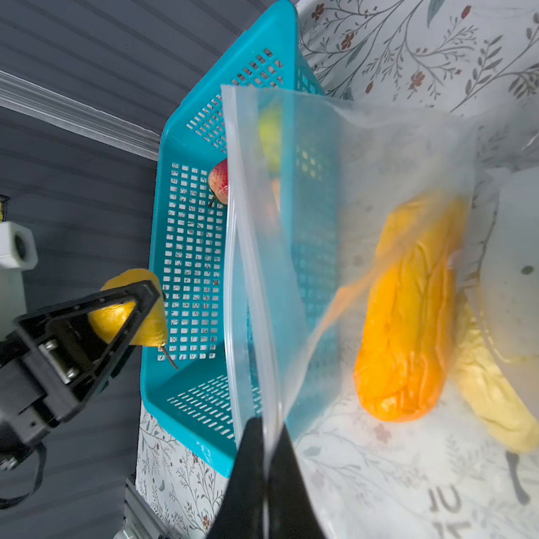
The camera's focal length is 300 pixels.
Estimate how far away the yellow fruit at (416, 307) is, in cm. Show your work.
True size ≈ 4.8 cm
Edge pixels: (369, 298), (452, 314)
Apparent size = sqrt((452 - 369)^2 + (314 - 298)^2) = 85 px
Depth = focal length * true size / apparent size = 300 * 4.8 / 85 = 16.9 cm
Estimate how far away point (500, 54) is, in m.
0.213
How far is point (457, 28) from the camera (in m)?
0.238
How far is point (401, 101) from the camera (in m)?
0.267
